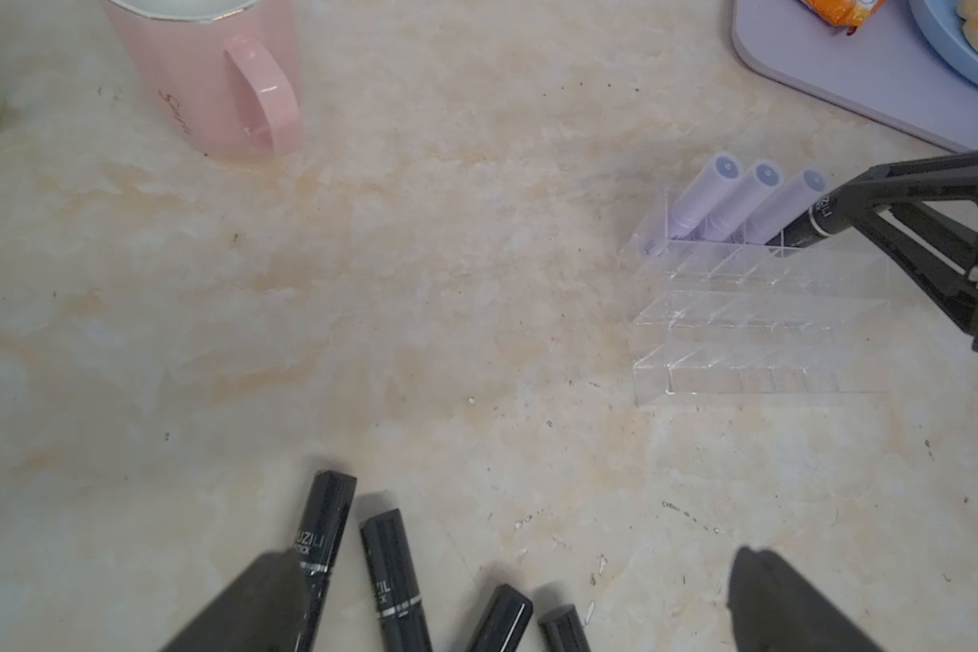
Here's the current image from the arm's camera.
Placing a thin print of this photo face up on a lightbox and looking down, which side would the black tube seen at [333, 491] appear on: right or left?
Options: right | left
left

A puck slides from the black tube horizontally toward the right border of the image. Will it go over the image's central vertical line?
Options: yes | no
yes

If you ran np.flipud on the photo, which side would the organizer seen at [740, 349] appear on, right or left?
Options: left | right
right

